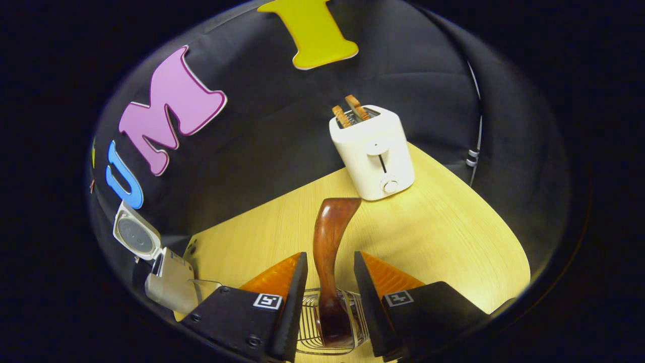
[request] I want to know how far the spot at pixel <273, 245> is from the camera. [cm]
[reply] 35.2cm
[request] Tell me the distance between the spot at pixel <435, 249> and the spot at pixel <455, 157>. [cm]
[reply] 40.3cm
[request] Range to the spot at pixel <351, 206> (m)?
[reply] 0.111m
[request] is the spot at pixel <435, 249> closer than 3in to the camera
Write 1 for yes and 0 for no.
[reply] 0
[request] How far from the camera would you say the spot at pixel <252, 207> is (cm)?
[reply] 53.7cm
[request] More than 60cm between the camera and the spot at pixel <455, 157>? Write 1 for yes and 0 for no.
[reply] 0
